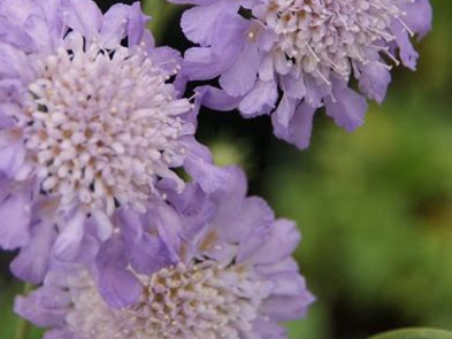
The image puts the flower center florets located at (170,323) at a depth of 27.2 cm.
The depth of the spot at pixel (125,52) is 25.3 cm.
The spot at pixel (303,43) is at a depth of 25.9 cm.
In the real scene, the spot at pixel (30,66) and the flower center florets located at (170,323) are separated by 5.0 cm, point to point.
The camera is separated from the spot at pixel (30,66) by 25.1 cm.
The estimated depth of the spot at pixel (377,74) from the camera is 26.4 cm.
